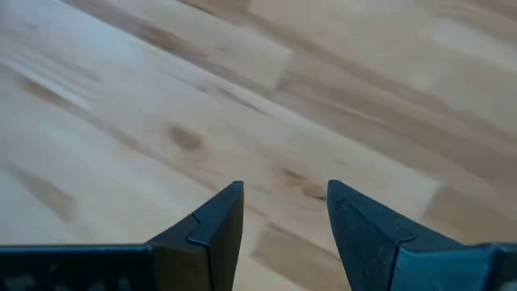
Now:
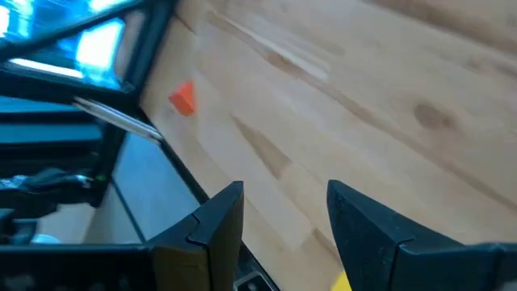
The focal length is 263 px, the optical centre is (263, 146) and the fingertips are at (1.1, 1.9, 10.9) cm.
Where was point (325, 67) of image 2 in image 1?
[89, 97]
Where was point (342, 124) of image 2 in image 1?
[116, 155]
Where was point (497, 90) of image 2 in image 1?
[223, 110]
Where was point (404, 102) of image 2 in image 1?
[161, 127]
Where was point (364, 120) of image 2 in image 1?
[134, 149]
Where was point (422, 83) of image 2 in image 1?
[172, 108]
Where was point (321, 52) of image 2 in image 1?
[81, 80]
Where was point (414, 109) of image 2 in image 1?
[170, 133]
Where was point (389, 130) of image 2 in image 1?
[155, 156]
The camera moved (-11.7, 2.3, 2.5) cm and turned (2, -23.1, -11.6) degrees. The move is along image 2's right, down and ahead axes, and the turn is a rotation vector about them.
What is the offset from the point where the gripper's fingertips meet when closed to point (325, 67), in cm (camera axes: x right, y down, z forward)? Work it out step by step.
Same point in image 1: (89, 97)
Lens distortion: small
With the camera's turn undone = (89, 97) rotated by (-2, 23.1, 11.6) degrees = (225, 94)
Disparity in x = 225 - 325 = -100 px
Pixels from centre = 225 - 263 = -38 px
Depth = (focal length · move right - pixels from centre · move ahead) / disparity = (263 · (-11.7) - (-38) · 2.5) / (-100) = (-3077.1 - (-95)) / (-100) = -2982.1 / (-100) = 29.8 cm
Right of the camera = (x - centre x) · depth / focal length = (325 - 263) · 29.8 / 263 = 7.0 cm
Down from the camera = (y - centre y) · depth / focal length = (67 - 146) · 29.8 / 263 = -9.0 cm
From the fingertips = (right, down, depth) - fingertips = (7.0, -9.0, 29.8) - (1.1, 1.9, 10.9) = (5.9, -10.9, 18.9) cm
Would closing now pinch that exact spot? no
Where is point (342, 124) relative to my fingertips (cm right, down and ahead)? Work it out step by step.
Same point in image 1: (116, 155)
Lens distortion: small
With the camera's turn undone = (116, 155) rotated by (-2, 23.1, 11.6) degrees = (234, 146)
Disparity in x = 234 - 342 = -108 px
Pixels from centre = 234 - 263 = -29 px
Depth = (focal length · move right - pixels from centre · move ahead) / disparity = (263 · (-11.7) - (-29) · 2.5) / (-108) = (-3077.1 - (-72.5)) / (-108) = -3004.6 / (-108) = 27.8 cm
Right of the camera = (x - centre x) · depth / focal length = (342 - 263) · 27.8 / 263 = 8.4 cm
Down from the camera = (y - centre y) · depth / focal length = (124 - 146) · 27.8 / 263 = -2.3 cm
From the fingertips = (right, down, depth) - fingertips = (8.4, -2.3, 27.8) - (1.1, 1.9, 10.9) = (7.3, -4.2, 16.9) cm
Would closing now pinch that exact spot? no
